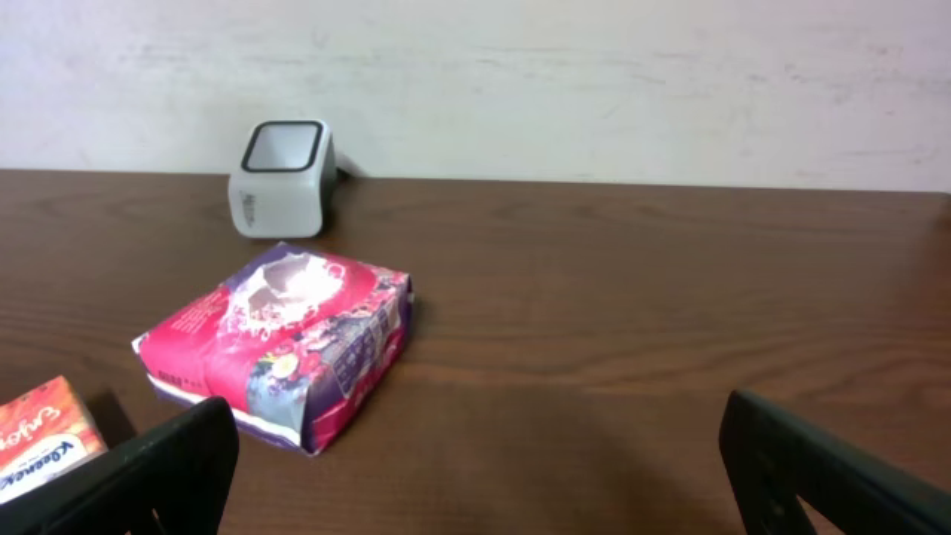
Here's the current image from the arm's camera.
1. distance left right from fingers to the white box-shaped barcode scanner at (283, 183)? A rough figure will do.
18 cm left.
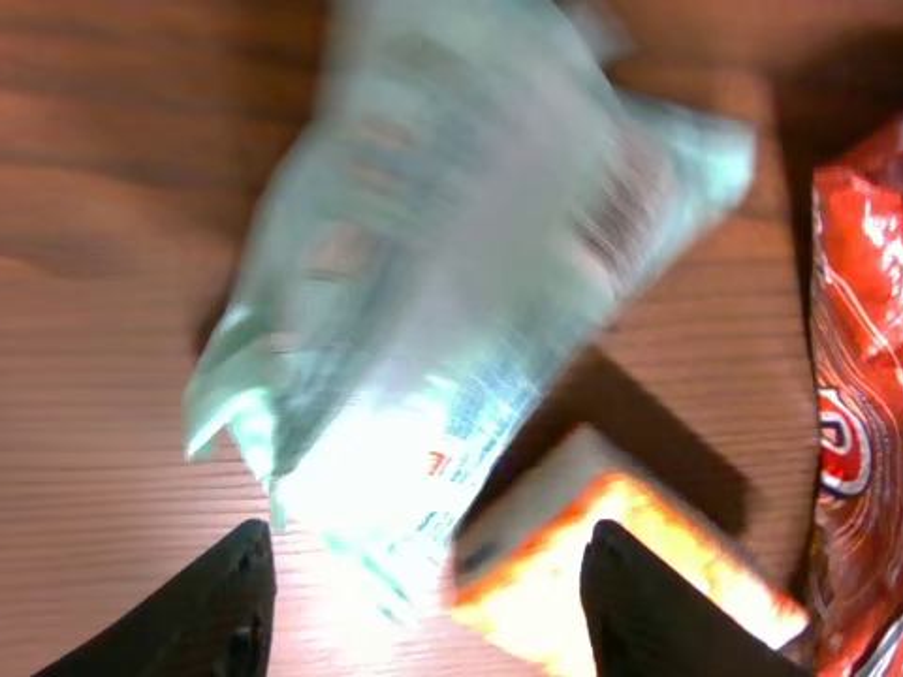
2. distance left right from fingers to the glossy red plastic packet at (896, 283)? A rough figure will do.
10 cm right.
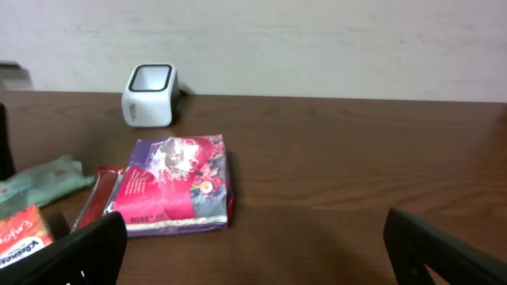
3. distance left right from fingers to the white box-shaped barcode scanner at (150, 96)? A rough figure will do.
18 cm left.
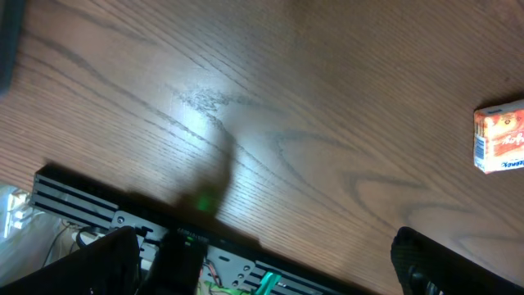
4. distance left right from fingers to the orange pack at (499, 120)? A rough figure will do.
25 cm right.
